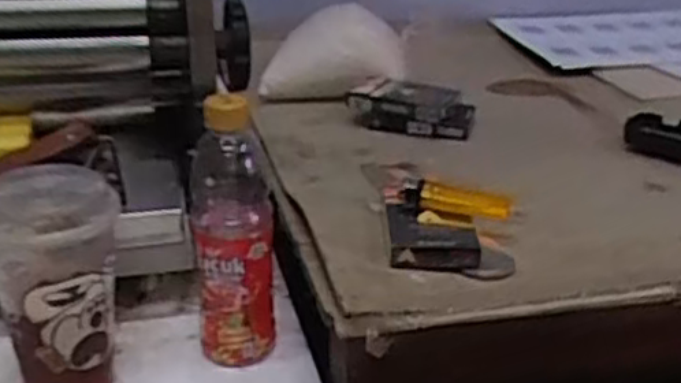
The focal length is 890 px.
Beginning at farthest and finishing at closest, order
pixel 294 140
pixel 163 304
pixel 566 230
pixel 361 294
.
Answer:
pixel 294 140
pixel 163 304
pixel 566 230
pixel 361 294

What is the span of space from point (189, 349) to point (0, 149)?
0.731 ft

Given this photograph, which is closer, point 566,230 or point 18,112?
point 566,230

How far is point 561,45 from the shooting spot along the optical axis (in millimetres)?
1228

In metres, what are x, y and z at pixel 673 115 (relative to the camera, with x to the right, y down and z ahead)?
(0.321, -0.073, 0.840)

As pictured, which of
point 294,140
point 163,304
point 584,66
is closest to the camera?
point 163,304

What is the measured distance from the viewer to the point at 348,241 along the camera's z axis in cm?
63.2

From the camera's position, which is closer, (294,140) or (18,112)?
(18,112)

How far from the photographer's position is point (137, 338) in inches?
27.57

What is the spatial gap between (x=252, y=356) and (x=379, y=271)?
12.7 centimetres

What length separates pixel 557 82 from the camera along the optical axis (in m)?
1.000

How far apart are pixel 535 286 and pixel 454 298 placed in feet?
0.190

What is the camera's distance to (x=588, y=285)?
0.576 m

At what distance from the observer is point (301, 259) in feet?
2.128

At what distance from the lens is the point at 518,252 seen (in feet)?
2.079

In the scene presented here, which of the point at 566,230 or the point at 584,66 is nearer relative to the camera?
the point at 566,230

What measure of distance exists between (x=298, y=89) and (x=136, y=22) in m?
0.299

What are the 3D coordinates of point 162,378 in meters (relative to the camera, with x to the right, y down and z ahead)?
(-0.128, 0.134, 0.643)

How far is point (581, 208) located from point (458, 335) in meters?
0.194

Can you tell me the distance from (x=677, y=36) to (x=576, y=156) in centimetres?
41.5

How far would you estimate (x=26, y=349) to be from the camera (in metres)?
0.596

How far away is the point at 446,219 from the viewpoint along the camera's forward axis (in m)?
0.642

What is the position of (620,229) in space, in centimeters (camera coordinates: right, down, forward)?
(21.3, 2.9, 66.4)
